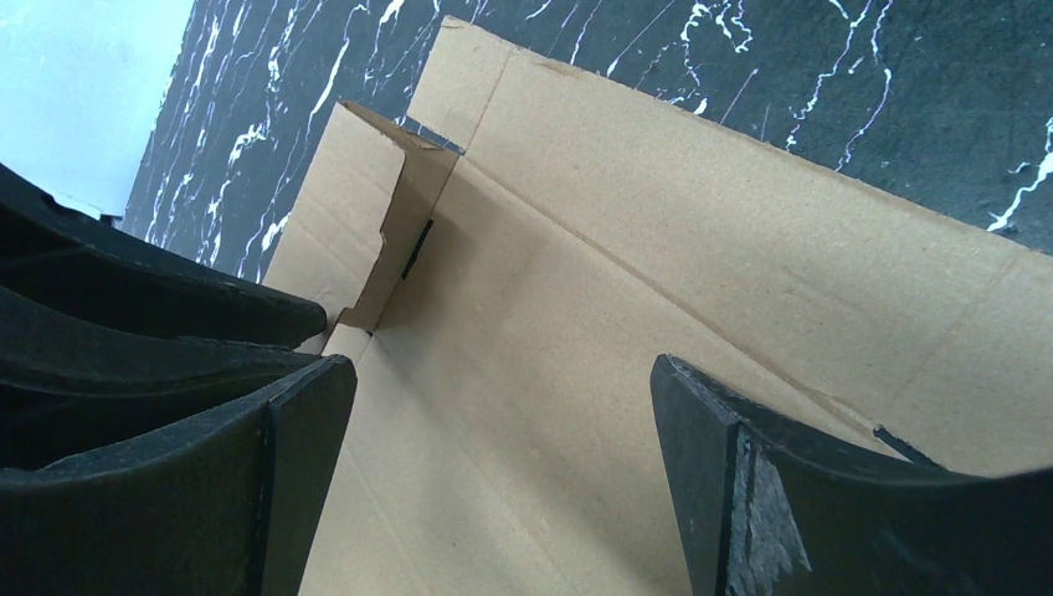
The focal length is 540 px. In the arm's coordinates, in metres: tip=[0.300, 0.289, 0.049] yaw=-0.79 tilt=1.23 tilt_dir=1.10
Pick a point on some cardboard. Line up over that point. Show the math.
Cardboard: pixel (641, 236)
Where the gripper would land: (570, 376)
Error right in the picture: about 0.029 m
Error up in the picture: about 0.040 m
Picture right, in the arm's axes = (cos(yaw), sin(yaw)) = (cos(-0.79), sin(-0.79)) = (0.704, -0.710)
Picture up, in the arm's axes = (-sin(yaw), cos(yaw)) = (0.710, 0.704)
Move = error right * picture right + error up * picture up = 0.029 * (0.704, -0.710) + 0.040 * (0.710, 0.704) = (0.049, 0.008) m
Goal = tip + move = (0.300, 0.289) + (0.049, 0.008) = (0.349, 0.297) m
Length of the move = sqrt(0.049^2 + 0.008^2) = 0.050 m
Lined up to begin with (within 0.02 m)? 0.050 >= 0.02, so no
